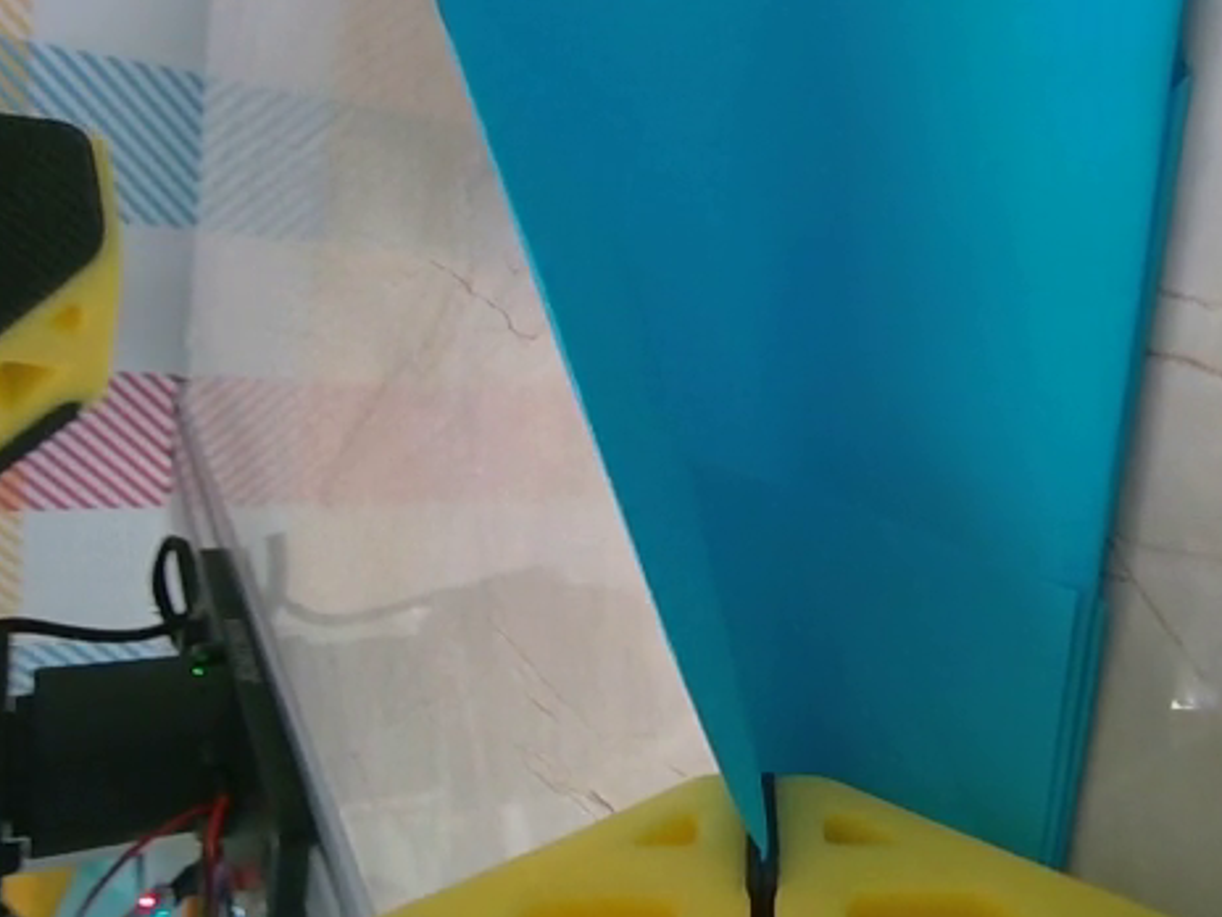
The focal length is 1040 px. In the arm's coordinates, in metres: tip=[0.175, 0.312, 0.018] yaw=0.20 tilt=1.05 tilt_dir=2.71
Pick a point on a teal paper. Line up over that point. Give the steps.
Teal paper: pixel (828, 85)
Where the gripper would land: (869, 806)
Error right in the picture ≈ 0.006 m (measured in the arm's xy plane; from this camera angle, the point appears left of the landing spot)
Error up in the picture ≈ 0.067 m
Picture right, in the arm's axes = (cos(yaw), sin(yaw)) = (cos(0.20), sin(0.20)) = (0.980, 0.199)
Picture up, in the arm's axes = (-sin(yaw), cos(yaw)) = (-0.199, 0.980)
Move = error right × picture right + error up × picture up = 0.006 × (0.980, 0.199) + 0.067 × (-0.199, 0.980) = (-0.007, 0.067) m
New position = tip + move = (0.175, 0.312) + (-0.007, 0.067) = (0.168, 0.379) m
Distance to move = √((-0.007)² + 0.067²) = 0.067 m
Lined up before moving (within 0.02 m)? 0.067 ≥ 0.02, so no
